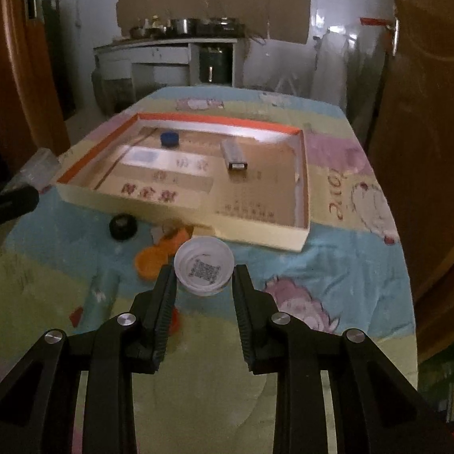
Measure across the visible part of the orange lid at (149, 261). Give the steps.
Physical size ≈ 3.2 cm
Edge pixels: (140, 276), (160, 246)
Apparent size = sqrt((160 - 140)^2 + (276 - 246)^2) = 36 px
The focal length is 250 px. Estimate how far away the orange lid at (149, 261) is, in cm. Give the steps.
Depth = focal length * physical size / apparent size = 250 * 3.2 / 36 = 22.2 cm
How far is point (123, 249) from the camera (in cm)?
23.5
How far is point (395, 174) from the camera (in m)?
0.684
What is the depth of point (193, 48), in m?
1.500
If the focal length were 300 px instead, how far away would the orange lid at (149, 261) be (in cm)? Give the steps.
Depth = focal length * physical size / apparent size = 300 * 3.2 / 36 = 26.7 cm
